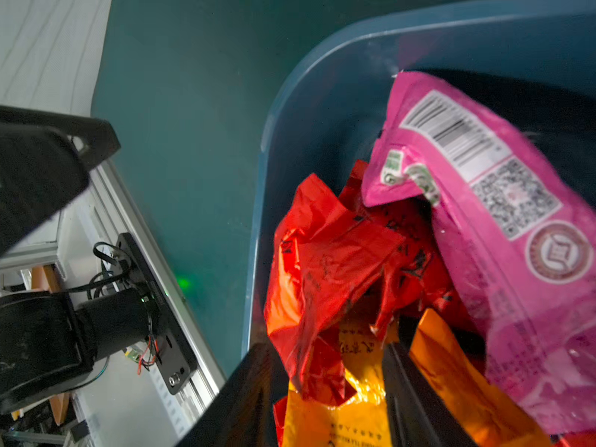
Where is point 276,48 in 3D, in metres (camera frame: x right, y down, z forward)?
(-0.015, -0.123, 0.189)

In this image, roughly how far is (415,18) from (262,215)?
0.093m

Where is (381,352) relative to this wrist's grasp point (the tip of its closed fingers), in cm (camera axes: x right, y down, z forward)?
(2.7, -0.3, 0.1)

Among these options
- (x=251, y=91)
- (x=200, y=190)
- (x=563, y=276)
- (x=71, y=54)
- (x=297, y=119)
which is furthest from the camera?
(x=71, y=54)

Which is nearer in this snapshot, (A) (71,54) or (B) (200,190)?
(B) (200,190)

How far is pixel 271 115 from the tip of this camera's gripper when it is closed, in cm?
10.0

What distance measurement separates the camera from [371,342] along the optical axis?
98mm

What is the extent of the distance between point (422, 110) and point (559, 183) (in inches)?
1.73

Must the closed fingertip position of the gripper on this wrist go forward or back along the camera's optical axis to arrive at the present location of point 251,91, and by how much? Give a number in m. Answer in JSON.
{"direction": "forward", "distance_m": 0.112}

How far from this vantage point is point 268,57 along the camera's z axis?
0.194 m

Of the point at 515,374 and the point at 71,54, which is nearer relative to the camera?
the point at 515,374

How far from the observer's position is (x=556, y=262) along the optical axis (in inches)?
2.54

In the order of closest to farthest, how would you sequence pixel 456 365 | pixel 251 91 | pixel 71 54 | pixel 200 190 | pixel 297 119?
pixel 456 365, pixel 297 119, pixel 251 91, pixel 200 190, pixel 71 54

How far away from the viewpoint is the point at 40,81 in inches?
14.52

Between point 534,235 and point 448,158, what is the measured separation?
3.1 centimetres

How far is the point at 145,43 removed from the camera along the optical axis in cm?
29.5

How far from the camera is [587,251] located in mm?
61

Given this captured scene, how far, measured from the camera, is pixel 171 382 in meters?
0.292

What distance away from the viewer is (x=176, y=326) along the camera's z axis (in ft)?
0.959

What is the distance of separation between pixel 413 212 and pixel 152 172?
0.309 metres

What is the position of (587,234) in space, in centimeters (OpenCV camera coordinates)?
(7.6, 0.3, 6.1)

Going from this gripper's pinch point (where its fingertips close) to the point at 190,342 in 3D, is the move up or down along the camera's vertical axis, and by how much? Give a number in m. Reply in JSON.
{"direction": "down", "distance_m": 0.072}

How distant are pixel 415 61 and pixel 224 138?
0.582 feet

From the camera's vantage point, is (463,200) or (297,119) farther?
(297,119)

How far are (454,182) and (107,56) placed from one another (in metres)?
0.461

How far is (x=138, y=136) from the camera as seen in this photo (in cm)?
32.6

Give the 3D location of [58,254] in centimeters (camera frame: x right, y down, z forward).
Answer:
(-51.2, 6.1, 56.7)
